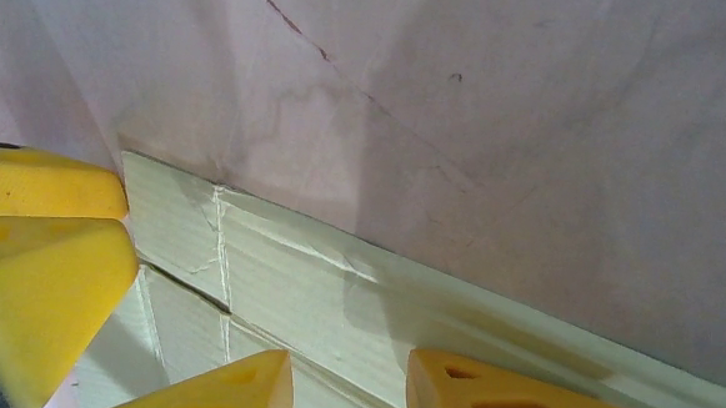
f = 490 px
In this image, is the paper box at x=325, y=296 less than 4 centimetres from the tips of the fingers? Reply YES or NO.
YES
